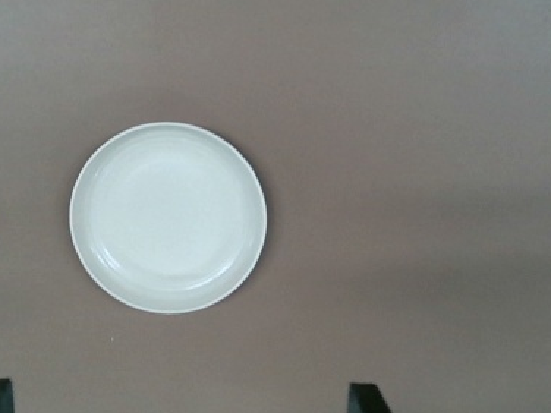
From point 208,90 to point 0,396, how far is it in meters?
0.459

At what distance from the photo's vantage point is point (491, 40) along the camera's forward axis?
572 millimetres

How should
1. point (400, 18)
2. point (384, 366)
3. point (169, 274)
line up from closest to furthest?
point (400, 18)
point (169, 274)
point (384, 366)

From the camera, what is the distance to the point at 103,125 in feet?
1.854

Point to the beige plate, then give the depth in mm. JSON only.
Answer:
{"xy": [169, 217], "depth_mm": 585}

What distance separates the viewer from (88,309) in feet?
1.997

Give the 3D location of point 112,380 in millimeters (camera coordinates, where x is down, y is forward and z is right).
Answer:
(196, 629, -184)

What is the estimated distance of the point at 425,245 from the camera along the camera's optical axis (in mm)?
615

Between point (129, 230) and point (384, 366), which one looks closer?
point (129, 230)

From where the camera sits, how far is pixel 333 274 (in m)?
0.616

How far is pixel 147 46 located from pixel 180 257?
21.9 centimetres

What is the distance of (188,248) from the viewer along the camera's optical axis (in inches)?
23.35

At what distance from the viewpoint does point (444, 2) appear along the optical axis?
561 millimetres

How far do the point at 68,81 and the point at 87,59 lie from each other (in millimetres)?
30

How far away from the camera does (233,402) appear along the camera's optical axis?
643 mm

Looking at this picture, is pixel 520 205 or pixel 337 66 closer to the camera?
pixel 337 66

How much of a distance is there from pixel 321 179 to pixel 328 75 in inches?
4.15

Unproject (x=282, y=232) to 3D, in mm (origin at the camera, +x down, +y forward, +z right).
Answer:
(27, 602, 6)
